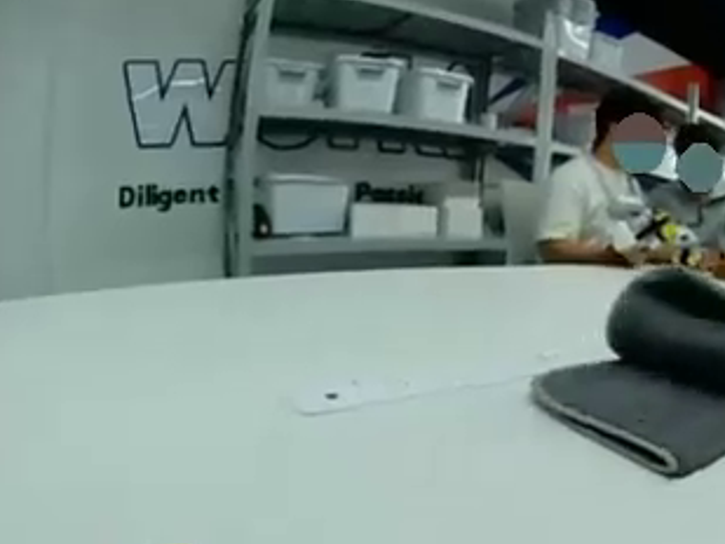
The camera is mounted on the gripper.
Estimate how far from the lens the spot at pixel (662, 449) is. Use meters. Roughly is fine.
0.25 meters.
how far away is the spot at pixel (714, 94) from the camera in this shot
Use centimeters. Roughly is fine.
401 centimeters.
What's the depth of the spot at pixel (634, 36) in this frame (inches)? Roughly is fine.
139 inches.
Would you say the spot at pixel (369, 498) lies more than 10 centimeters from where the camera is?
Yep.
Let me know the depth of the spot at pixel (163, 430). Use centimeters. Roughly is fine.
32 centimeters.
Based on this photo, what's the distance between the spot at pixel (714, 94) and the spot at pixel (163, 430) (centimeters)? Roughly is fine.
560 centimeters.
